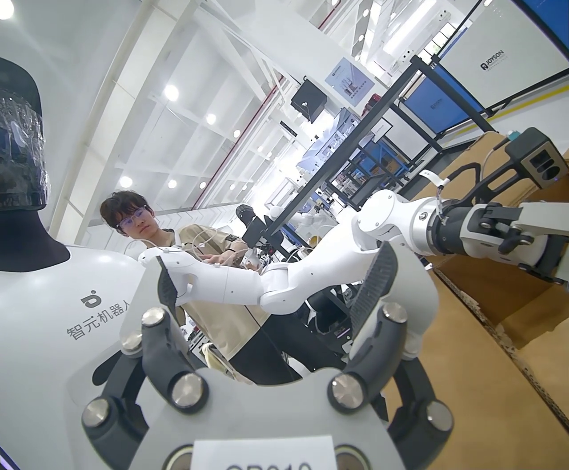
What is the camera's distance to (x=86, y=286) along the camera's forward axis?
0.835 ft

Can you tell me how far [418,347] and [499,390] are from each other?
170 mm

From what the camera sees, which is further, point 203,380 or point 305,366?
point 305,366

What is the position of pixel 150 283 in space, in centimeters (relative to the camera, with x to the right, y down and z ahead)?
(-5.7, 2.2, 9.4)

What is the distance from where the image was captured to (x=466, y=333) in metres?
0.219

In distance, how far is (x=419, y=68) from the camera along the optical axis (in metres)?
0.612

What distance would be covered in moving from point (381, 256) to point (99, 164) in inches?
191.43

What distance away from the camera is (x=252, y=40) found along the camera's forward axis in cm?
357.6

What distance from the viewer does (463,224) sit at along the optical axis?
0.217 metres

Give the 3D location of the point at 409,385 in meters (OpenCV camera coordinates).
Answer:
(0.045, 0.053, 0.073)

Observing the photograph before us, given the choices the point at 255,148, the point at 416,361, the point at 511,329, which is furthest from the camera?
the point at 255,148

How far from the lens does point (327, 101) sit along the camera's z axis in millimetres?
3803

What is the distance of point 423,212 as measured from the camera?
0.889 ft

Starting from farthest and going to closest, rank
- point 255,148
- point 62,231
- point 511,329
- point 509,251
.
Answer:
point 255,148, point 62,231, point 511,329, point 509,251

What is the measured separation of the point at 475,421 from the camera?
0.149m

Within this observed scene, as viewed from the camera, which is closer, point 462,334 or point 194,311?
point 462,334

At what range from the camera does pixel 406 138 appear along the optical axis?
3.385 m

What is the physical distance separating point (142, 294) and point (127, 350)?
0.077 feet

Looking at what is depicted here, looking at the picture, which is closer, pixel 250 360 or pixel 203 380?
pixel 203 380

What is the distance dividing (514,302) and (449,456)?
316 millimetres

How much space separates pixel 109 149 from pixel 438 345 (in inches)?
186.98

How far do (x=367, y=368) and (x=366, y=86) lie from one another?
13.966 feet

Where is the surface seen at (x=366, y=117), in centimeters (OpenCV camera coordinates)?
(29.9, -40.3, 73.2)
